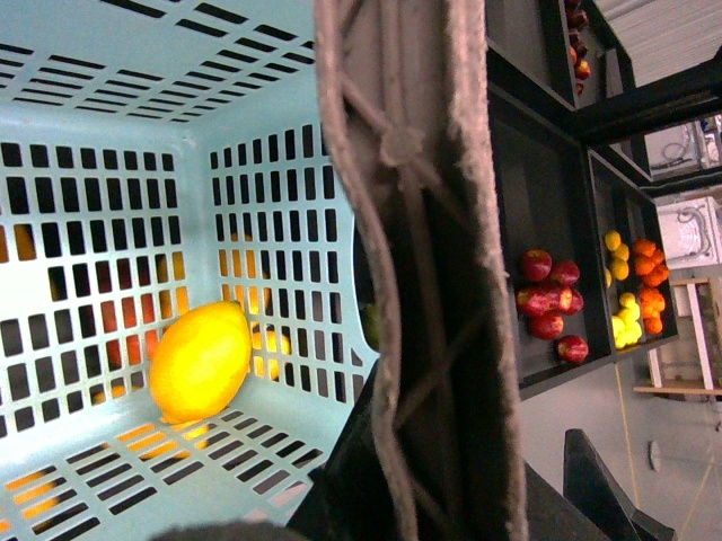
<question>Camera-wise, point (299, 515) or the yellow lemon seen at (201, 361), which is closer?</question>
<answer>point (299, 515)</answer>
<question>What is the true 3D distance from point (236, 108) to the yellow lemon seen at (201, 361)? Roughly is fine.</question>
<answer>approx. 17 centimeters</answer>
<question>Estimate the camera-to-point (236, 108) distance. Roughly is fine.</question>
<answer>approx. 29 centimeters</answer>
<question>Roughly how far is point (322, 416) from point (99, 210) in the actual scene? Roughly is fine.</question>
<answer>approx. 20 centimeters</answer>
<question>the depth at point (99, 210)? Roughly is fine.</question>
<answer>approx. 29 centimeters</answer>
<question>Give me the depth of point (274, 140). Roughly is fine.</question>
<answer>approx. 29 centimeters</answer>
